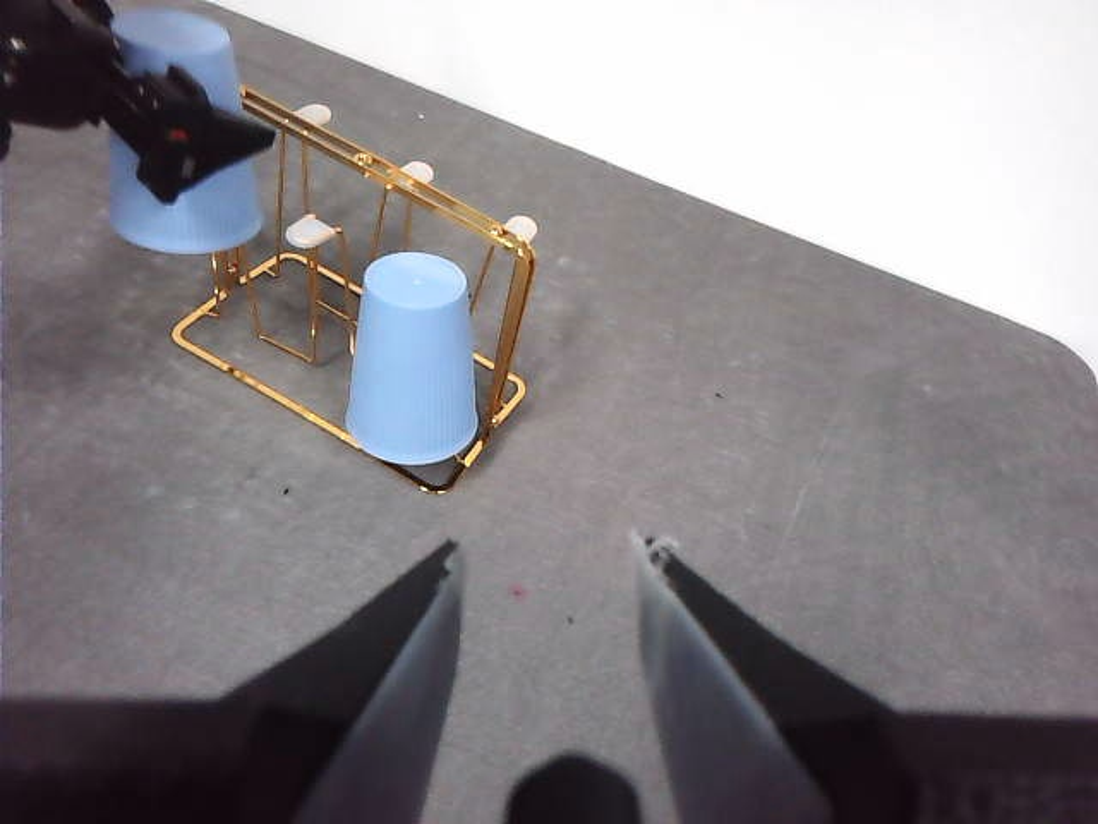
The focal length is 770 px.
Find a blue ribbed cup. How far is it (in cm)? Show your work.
Position in the image: (414, 393)
Endpoints: (410, 253), (410, 464)
Size in pixels = 464 - 253 = 211 px
Real size ~ 12.6 cm
Depth = focal length * real size / size in pixels = 770 * 12.6 / 211 = 46.0 cm
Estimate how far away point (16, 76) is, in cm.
34.2
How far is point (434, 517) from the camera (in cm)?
50.0
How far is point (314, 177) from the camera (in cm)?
69.0
